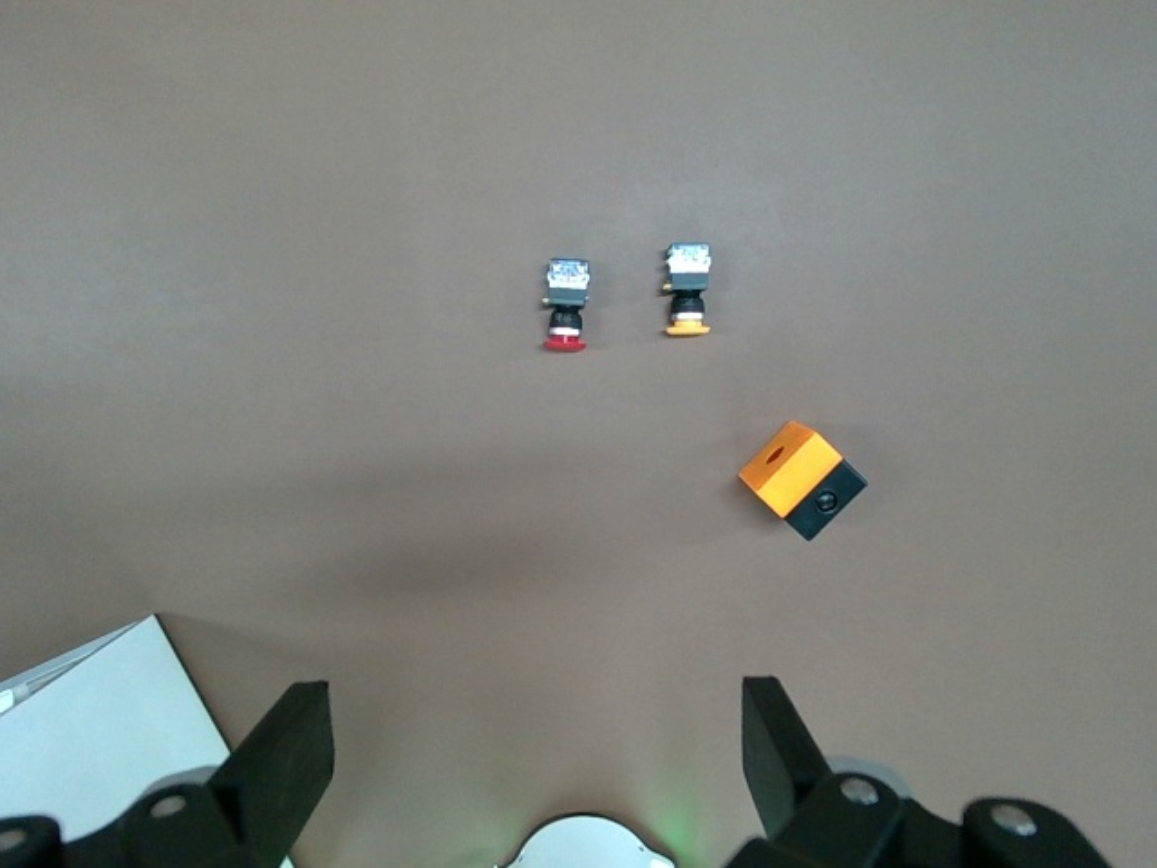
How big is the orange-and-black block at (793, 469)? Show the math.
Physical span: about 9.0 cm
Edges: (767, 443), (837, 514)
Span in the image = sqrt((837 - 767)^2 + (514 - 443)^2) = 100 px
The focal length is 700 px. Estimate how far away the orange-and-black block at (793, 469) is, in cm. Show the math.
Distance = focal length * physical span / span in the image = 700 * 9.0 / 100 = 63.0 cm
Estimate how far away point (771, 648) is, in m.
0.693
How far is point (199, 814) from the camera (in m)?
0.102
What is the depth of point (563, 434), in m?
0.658
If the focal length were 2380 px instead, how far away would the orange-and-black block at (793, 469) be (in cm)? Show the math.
Distance = focal length * physical span / span in the image = 2380 * 9.0 / 100 = 214.2 cm
